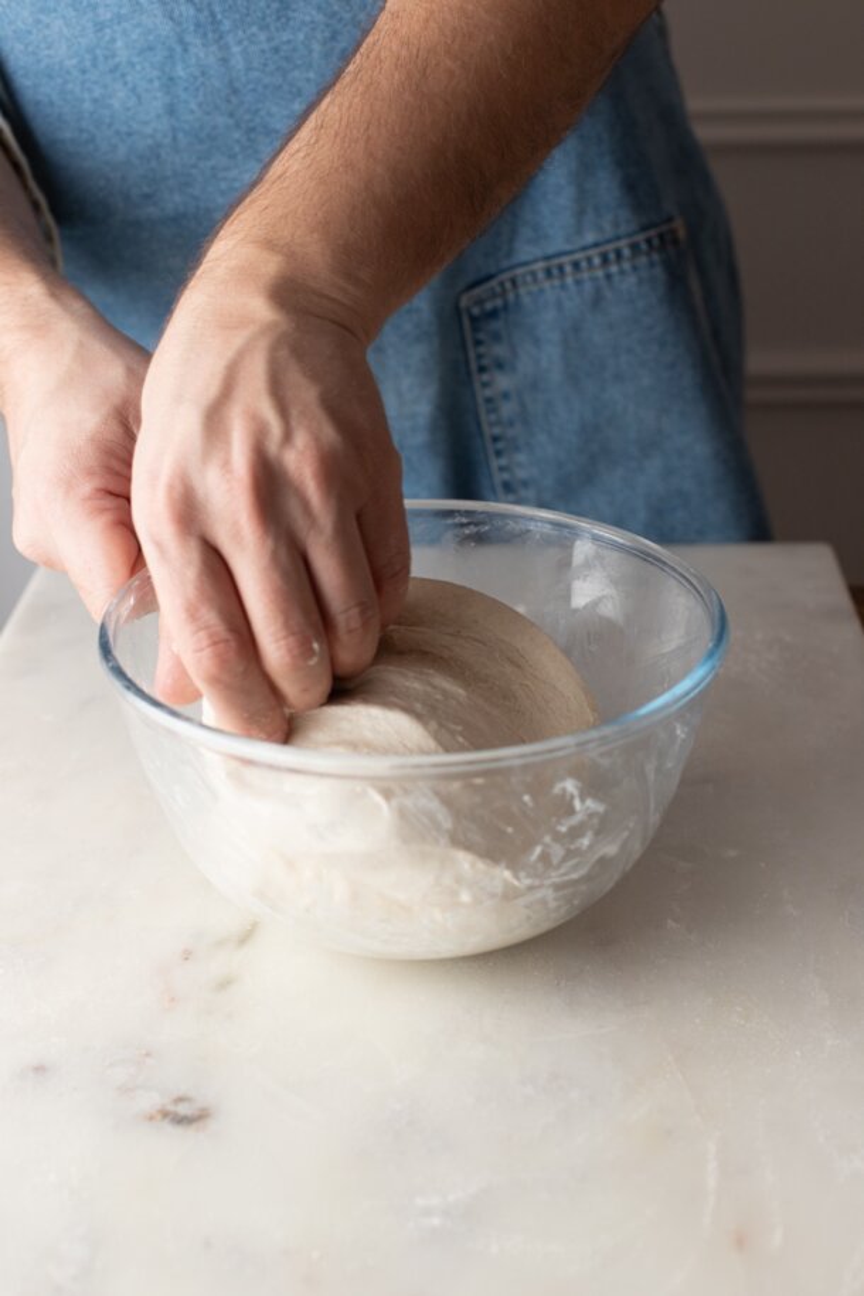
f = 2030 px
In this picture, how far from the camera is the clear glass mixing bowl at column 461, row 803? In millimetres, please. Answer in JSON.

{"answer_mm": 728}

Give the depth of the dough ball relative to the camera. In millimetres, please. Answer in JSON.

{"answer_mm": 816}

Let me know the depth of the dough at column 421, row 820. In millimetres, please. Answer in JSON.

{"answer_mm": 730}

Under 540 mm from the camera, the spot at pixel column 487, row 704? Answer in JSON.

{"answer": false}

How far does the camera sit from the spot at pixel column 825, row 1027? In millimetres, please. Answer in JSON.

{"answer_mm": 768}

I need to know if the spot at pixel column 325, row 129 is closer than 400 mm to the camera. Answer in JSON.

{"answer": false}

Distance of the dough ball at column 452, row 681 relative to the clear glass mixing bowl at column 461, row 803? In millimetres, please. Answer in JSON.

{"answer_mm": 98}

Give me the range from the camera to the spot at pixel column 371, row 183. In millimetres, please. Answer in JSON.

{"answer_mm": 839}

